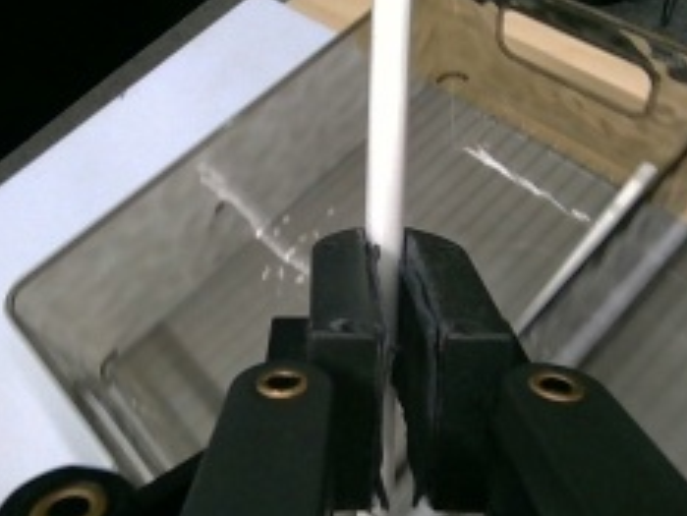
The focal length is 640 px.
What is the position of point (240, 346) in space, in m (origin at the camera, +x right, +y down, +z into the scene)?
(-0.049, 0.041, 0.302)

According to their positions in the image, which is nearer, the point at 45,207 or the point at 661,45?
the point at 661,45

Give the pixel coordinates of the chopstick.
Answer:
(393, 57)

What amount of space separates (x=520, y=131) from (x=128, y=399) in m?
0.239

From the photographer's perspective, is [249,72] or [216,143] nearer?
[216,143]

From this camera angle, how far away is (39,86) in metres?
1.095

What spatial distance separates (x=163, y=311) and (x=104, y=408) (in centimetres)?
7.3

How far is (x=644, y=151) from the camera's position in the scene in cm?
30.5

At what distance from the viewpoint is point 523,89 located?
0.339 metres

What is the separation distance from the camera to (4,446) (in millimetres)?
297

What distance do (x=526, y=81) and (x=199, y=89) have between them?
19.9 centimetres

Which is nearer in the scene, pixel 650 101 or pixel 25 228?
pixel 650 101

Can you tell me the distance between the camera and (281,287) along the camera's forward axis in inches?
12.37

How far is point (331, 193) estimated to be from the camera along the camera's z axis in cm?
33.8

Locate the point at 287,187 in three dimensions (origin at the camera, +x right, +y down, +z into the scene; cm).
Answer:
(-2.9, -3.7, 32.9)

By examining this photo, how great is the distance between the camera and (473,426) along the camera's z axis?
0.075 metres

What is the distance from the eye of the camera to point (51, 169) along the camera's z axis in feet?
1.265

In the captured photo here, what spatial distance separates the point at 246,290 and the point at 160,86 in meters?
0.171
